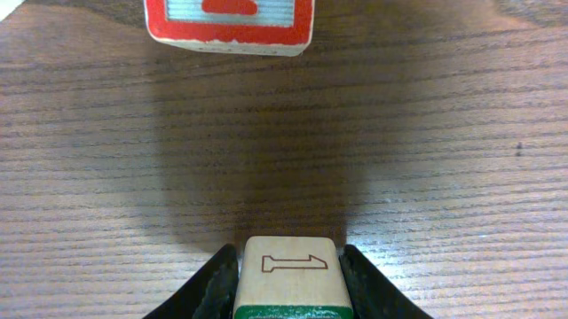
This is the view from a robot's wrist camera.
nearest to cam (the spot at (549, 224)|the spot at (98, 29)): The spot at (98, 29).
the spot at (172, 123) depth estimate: 9 cm.
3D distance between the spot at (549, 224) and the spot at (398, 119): 7 cm.
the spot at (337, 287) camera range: 7 cm.
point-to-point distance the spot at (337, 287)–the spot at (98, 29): 9 cm.
